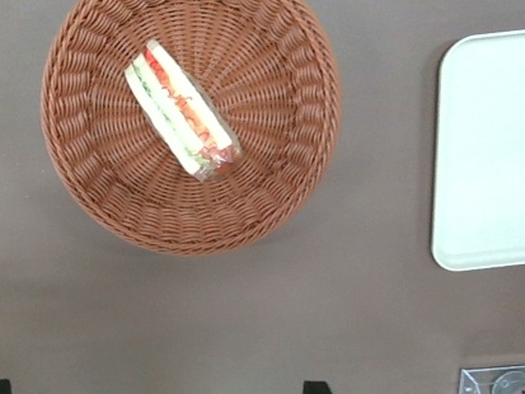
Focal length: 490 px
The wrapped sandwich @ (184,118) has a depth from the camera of 44 centimetres.
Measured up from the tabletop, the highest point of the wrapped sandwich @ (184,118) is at 13 centimetres.
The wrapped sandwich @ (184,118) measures 5 centimetres across.
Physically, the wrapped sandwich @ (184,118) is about 15 centimetres in length.
